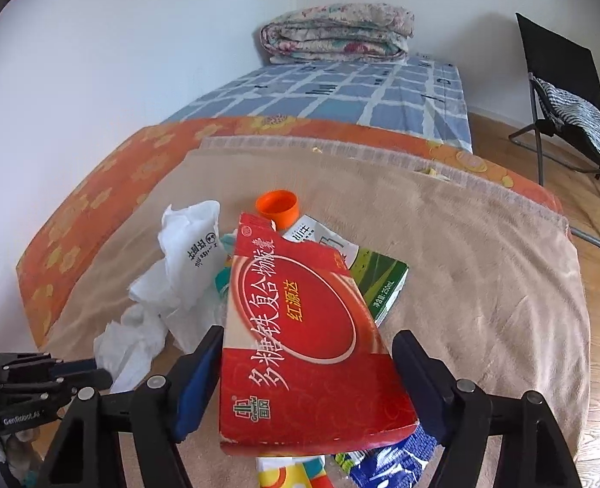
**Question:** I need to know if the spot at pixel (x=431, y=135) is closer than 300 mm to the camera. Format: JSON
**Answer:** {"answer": false}

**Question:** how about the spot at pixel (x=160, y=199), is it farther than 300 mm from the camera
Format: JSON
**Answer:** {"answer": true}

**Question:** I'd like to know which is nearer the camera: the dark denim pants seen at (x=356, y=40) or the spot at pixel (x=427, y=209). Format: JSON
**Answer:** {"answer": null}

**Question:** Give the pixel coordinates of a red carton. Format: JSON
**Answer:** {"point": [306, 339]}

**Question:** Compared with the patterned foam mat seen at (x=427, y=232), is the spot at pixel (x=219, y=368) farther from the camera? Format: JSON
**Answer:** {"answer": null}

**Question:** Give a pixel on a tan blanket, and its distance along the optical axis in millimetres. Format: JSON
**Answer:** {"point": [500, 270], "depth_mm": 219}

